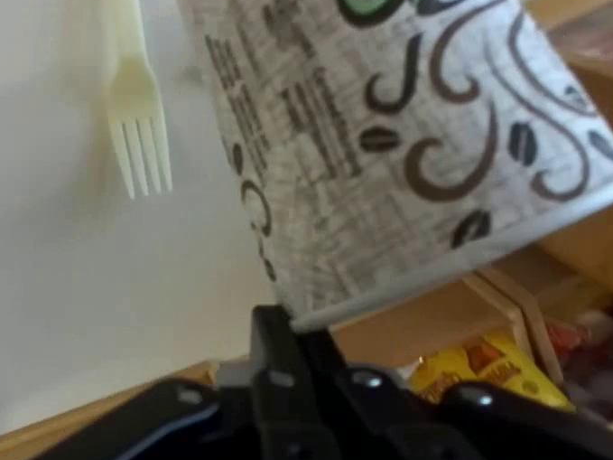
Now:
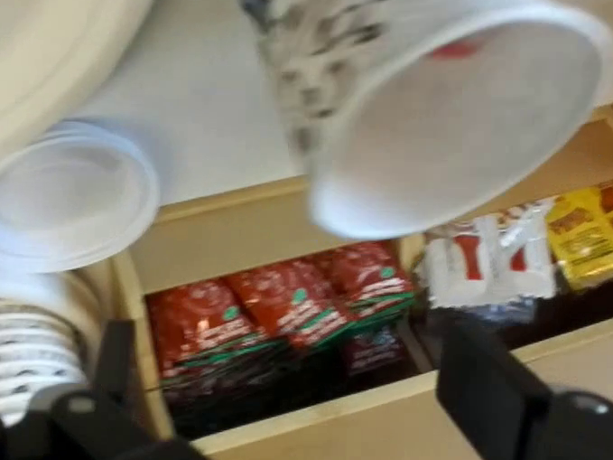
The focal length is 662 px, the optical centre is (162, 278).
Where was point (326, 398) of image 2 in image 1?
out of view
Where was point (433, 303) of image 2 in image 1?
out of view
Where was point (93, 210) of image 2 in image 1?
out of view
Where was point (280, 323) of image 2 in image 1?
out of view
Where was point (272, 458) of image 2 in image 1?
out of view
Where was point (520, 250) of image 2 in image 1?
hidden
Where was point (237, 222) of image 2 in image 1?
hidden
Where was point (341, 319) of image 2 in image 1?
out of view
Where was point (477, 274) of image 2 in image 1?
out of view
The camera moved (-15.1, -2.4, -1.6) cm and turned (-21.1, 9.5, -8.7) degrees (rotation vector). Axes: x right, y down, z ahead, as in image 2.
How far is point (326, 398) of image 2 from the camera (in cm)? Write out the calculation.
Match in image 1: out of view, so can't triangulate
Depth by eye ≈ 41.3 cm
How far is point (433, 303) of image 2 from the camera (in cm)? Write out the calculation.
Match in image 1: out of view, so can't triangulate
Depth by eye ≈ 36.5 cm
